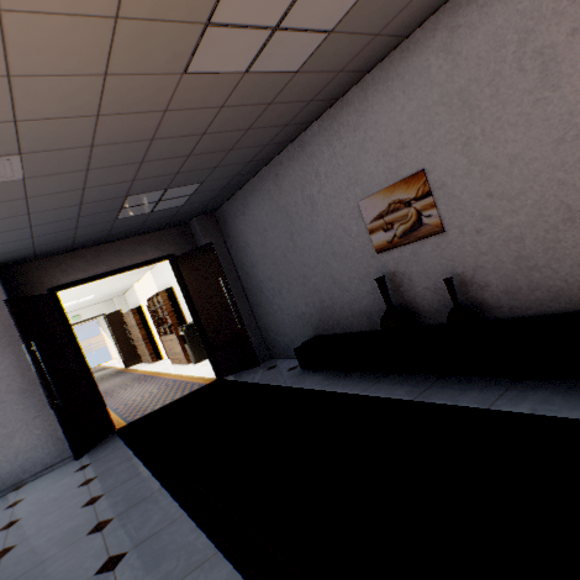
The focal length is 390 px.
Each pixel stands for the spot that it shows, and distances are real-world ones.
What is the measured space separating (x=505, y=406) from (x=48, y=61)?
3.59m

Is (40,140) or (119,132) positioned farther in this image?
(119,132)

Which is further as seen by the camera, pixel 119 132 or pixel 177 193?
pixel 177 193

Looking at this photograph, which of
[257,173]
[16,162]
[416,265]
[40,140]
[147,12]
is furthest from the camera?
[257,173]

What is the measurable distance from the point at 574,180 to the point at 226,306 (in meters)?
5.83

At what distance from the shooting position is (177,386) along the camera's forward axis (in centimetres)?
859

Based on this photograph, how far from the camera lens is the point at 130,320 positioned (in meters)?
16.1

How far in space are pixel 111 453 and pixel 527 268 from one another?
5.56m

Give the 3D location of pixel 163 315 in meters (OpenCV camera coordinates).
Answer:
(-3.60, 0.73, 11.80)

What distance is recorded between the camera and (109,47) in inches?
92.4

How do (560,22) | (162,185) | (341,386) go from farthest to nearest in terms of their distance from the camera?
(162,185) > (341,386) > (560,22)

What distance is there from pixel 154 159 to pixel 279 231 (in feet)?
7.48

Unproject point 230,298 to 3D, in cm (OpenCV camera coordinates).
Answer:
(-107, 15, 738)

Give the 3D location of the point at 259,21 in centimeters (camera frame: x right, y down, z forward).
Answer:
(-18, -169, 253)

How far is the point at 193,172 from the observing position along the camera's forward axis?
4.95 metres

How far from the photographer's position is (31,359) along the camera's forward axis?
19.1ft

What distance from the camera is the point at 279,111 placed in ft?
13.2

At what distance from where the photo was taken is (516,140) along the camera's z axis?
2.91m

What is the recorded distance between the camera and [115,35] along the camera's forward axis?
2267mm

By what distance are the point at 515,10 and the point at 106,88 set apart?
9.32 feet

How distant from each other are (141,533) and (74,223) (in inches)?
154

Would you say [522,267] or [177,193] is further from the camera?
[177,193]

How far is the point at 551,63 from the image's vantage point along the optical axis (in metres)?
2.58
